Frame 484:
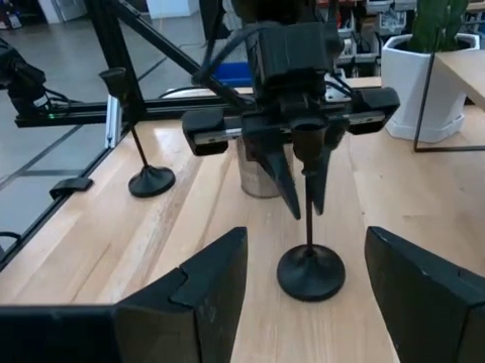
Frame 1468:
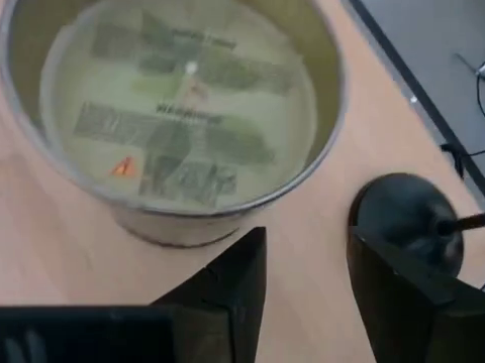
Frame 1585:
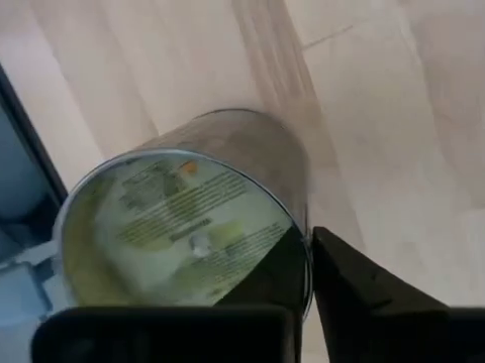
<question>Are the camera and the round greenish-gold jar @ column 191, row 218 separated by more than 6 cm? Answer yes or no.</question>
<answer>yes</answer>
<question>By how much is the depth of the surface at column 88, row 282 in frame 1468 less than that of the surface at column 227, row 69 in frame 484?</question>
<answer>214.2 cm</answer>
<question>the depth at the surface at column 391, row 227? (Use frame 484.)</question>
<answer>36.4 cm</answer>
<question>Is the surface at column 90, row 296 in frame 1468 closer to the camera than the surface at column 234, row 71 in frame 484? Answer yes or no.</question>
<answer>yes</answer>
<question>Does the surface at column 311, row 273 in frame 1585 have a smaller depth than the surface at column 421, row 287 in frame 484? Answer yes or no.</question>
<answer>no</answer>
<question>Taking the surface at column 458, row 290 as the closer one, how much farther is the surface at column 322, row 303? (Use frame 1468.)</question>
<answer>11.2 cm</answer>
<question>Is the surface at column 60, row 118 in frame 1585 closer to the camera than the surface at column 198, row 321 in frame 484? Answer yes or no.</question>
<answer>no</answer>
